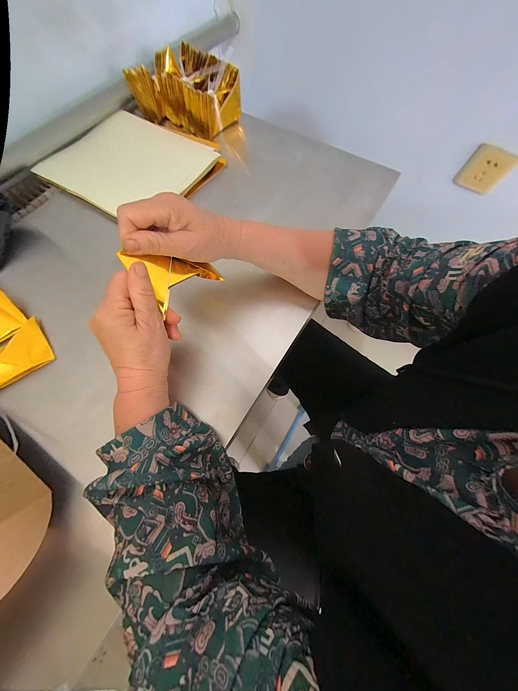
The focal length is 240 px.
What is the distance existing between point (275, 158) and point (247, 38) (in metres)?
0.38

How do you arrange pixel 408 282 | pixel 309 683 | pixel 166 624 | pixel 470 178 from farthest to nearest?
1. pixel 470 178
2. pixel 408 282
3. pixel 166 624
4. pixel 309 683

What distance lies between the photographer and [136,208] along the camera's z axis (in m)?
0.22

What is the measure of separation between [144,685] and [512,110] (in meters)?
0.91

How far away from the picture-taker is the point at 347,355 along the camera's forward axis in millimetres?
522

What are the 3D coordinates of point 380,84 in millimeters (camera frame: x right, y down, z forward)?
(220, -475, 428)

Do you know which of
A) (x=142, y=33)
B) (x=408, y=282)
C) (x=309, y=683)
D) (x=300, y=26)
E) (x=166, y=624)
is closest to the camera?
(x=309, y=683)

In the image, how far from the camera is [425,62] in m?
0.35

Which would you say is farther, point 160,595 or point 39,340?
point 39,340

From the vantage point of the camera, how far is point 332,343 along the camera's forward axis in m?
0.52

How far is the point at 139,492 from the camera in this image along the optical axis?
0.20 metres

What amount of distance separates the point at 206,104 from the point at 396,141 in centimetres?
45.6

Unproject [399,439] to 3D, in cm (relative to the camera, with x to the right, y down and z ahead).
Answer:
(13.6, 9.1, 22.8)

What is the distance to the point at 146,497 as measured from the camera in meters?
0.20

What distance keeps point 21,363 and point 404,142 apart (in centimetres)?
86.0

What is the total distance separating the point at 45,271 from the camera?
0.36m

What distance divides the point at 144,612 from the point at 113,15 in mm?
879

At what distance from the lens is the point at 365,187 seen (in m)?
0.41

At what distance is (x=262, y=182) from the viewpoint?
424mm

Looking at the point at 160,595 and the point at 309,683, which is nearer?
the point at 309,683

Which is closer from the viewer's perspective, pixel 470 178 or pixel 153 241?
pixel 153 241

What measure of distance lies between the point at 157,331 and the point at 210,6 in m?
0.86

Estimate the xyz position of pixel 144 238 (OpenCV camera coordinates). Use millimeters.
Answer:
(-110, -103, 227)
